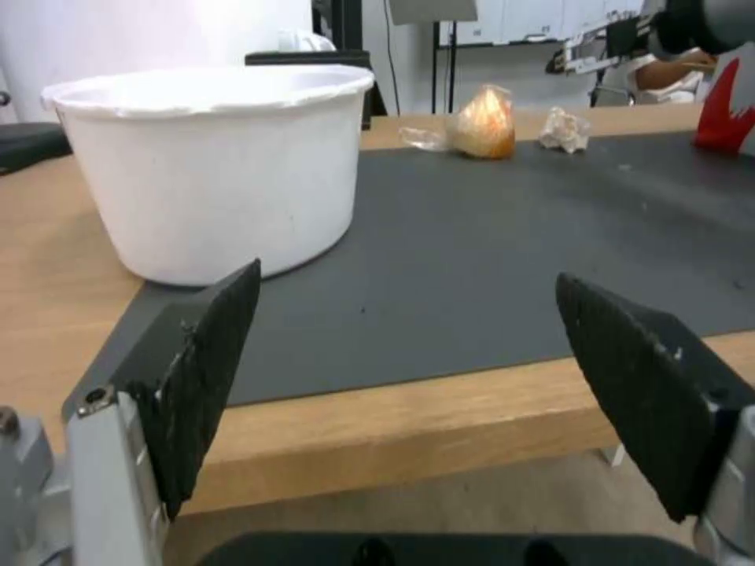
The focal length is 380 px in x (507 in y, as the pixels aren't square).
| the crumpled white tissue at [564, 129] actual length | 0.06 m. |
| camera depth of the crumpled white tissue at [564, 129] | 0.51 m. |
